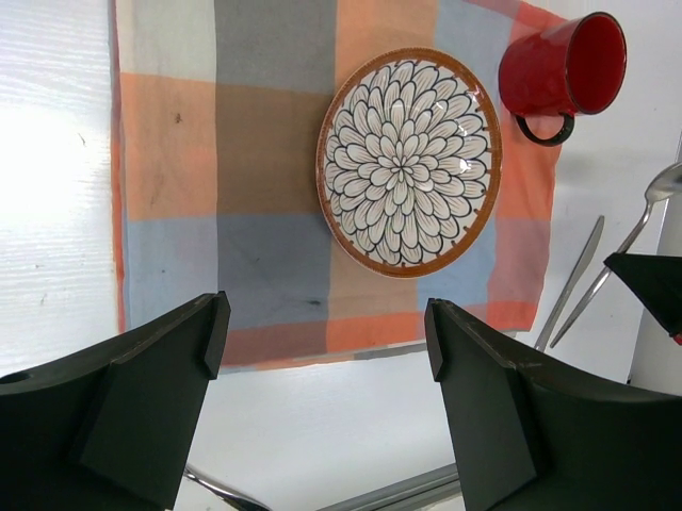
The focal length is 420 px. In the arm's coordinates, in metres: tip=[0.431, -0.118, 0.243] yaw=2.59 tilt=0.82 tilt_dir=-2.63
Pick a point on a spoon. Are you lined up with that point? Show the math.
Spoon: at (666, 185)
Spot straight below the gripper: (211, 233)
Gap right in the picture ≈ 0.342 m
Gap up in the picture ≈ 0.041 m
Picture right, in the arm's axes = (cos(yaw), sin(yaw)) = (cos(2.59), sin(2.59)) = (-0.852, 0.524)
Picture up, in the arm's axes = (-sin(yaw), cos(yaw)) = (-0.524, -0.852)
Move = gap right × picture right + gap up × picture up = 0.342 × (-0.852, 0.524) + 0.041 × (-0.524, -0.852) = (-0.313, 0.144) m
Target = tip + move = (0.431, -0.118) + (-0.313, 0.144) = (0.118, 0.026) m
Length of the move = √((-0.313)² + 0.144²) = 0.345 m
Lined up (within 0.02 m)? 0.345 ≥ 0.02, so no
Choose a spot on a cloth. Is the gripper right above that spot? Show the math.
Cloth: at (228, 82)
Spot straight below the gripper: (211, 233)
Gap right in the picture ≈ 0.018 m
Gap up in the picture ≈ 0.118 m
Picture right, in the arm's axes = (cos(yaw), sin(yaw)) = (cos(2.59), sin(2.59)) = (-0.852, 0.524)
Picture up, in the arm's axes = (-sin(yaw), cos(yaw)) = (-0.524, -0.852)
Move = gap right × picture right + gap up × picture up = 0.018 × (-0.852, 0.524) + 0.118 × (-0.524, -0.852) = (-0.077, -0.091) m
Target = tip + move = (0.431, -0.118) + (-0.077, -0.091) = (0.354, -0.209) m
Length of the move = √((-0.077)² + (-0.091)²) = 0.119 m
Lined up (within 0.02 m)? 0.119 ≥ 0.02, so no
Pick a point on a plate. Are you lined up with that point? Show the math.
Plate: at (410, 143)
Spot straight below the gripper: (211, 233)
Gap right in the picture ≈ 0.191 m
Gap up in the picture ≈ 0.079 m
Picture right, in the arm's axes = (cos(yaw), sin(yaw)) = (cos(2.59), sin(2.59)) = (-0.852, 0.524)
Picture up, in the arm's axes = (-sin(yaw), cos(yaw)) = (-0.524, -0.852)
Move = gap right × picture right + gap up × picture up = 0.191 × (-0.852, 0.524) + 0.079 × (-0.524, -0.852) = (-0.204, 0.033) m
Target = tip + move = (0.431, -0.118) + (-0.204, 0.033) = (0.227, -0.085) m
Length of the move = √((-0.204)² + 0.033²) = 0.207 m
Lined up (within 0.02 m)? 0.207 ≥ 0.02, so no
